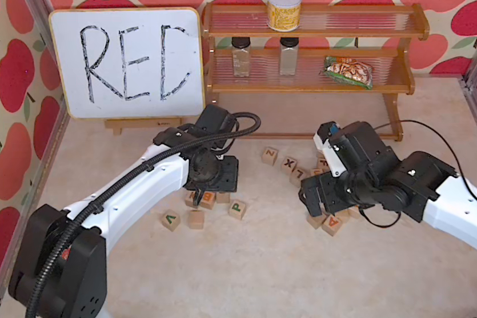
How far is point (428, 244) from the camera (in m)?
0.909
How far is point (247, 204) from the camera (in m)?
0.966
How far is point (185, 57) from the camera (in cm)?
100.1
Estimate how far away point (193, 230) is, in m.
0.931
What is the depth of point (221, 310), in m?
0.826
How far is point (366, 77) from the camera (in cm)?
94.9
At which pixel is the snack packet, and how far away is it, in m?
(360, 72), 0.953 m
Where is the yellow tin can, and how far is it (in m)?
(284, 7), 0.881 m
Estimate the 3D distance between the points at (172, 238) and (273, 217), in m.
0.230
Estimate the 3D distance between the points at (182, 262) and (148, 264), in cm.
7.5
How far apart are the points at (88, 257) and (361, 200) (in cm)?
39.9
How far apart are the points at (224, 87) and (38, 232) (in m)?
0.591
